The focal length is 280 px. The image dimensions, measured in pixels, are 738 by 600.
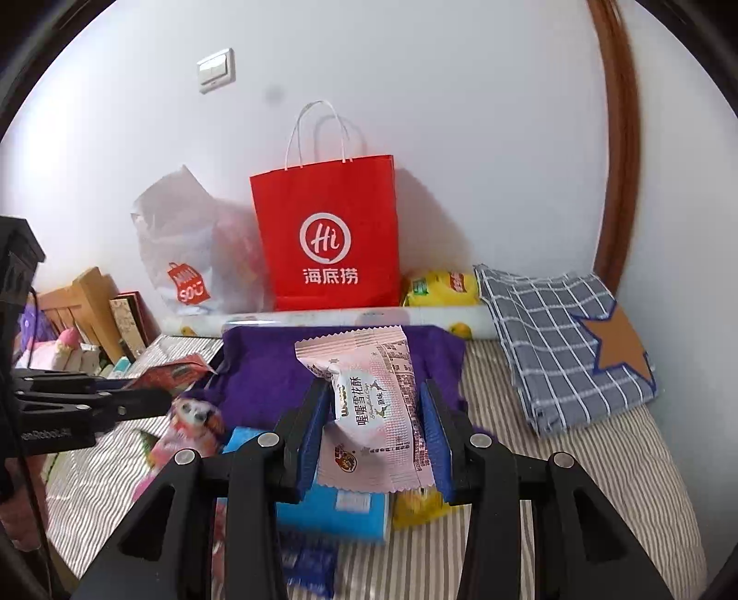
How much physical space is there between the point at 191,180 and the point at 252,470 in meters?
0.52

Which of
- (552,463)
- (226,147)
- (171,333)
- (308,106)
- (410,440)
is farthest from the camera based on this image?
(171,333)

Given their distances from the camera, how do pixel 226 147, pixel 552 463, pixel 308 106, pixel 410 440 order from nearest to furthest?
pixel 552 463 < pixel 410 440 < pixel 308 106 < pixel 226 147

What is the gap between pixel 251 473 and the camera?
0.200 feet

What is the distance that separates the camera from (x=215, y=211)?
1.402ft

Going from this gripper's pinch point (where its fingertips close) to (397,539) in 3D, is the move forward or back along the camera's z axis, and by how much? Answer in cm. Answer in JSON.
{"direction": "forward", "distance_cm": 6.2}

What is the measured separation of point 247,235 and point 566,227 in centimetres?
65.4

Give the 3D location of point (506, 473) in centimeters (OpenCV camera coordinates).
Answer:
(3.4, 4.2, 6.0)

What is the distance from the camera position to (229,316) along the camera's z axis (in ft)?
1.51

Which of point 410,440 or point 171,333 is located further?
point 171,333

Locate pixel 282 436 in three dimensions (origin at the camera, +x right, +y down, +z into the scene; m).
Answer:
(-0.029, 0.037, 0.078)

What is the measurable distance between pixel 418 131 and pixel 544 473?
504mm

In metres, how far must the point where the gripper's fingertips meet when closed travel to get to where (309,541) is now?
0.17

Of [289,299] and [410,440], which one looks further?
[289,299]

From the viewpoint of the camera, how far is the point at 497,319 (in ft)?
1.31

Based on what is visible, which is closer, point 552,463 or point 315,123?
point 552,463

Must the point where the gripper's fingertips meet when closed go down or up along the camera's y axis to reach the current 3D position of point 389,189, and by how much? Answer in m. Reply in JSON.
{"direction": "up", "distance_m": 0.210}

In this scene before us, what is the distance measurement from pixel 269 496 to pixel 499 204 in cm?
54.8

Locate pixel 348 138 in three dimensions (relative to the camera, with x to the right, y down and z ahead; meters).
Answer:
(-0.046, -0.308, 0.428)

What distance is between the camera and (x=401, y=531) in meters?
0.20

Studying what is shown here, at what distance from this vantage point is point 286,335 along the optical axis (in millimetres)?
432

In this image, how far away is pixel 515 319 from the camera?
1.178 ft

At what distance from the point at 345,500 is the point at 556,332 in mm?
374

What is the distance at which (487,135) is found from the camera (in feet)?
1.31

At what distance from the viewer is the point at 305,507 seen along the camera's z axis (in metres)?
0.17

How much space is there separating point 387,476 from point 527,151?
54.6 cm

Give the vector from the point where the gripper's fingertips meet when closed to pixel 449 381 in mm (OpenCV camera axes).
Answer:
(83, 40, 184)
